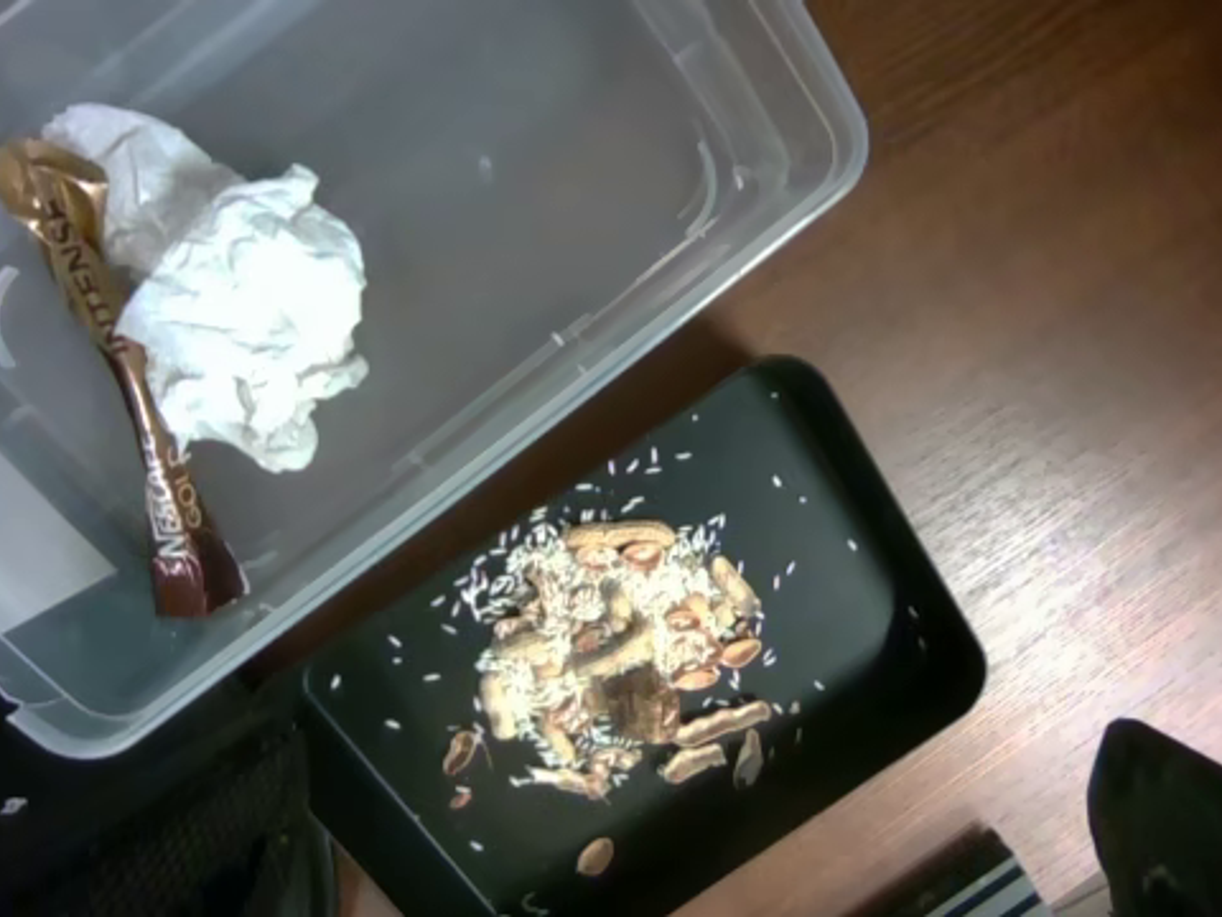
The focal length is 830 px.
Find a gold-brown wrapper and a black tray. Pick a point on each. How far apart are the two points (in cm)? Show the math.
Gold-brown wrapper: pixel (47, 182), depth ≈ 27.0 cm
Black tray: pixel (866, 632), depth ≈ 39.9 cm
Offset in the image plane ≈ 34.6 cm
Depth offset = 39.9 - 27.0 = 12.9 cm
Distance = √(offset in the image plane² + depth offset²) = √(34.6² + 12.9²) = 36.9 cm
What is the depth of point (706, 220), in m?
0.35
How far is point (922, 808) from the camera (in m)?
0.42
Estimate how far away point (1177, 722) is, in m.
0.44
